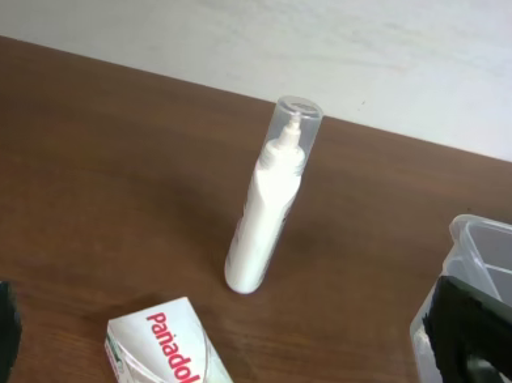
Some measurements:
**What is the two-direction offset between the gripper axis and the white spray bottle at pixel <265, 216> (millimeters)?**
24 millimeters to the right; 85 millimeters down

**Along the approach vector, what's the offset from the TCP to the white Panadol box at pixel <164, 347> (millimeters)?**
89 millimeters

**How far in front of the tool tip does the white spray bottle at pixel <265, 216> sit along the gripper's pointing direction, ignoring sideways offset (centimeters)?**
15.5 centimeters

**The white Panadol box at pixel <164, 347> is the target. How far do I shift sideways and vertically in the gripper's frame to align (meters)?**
0.034 meters to the left; 0.125 meters down

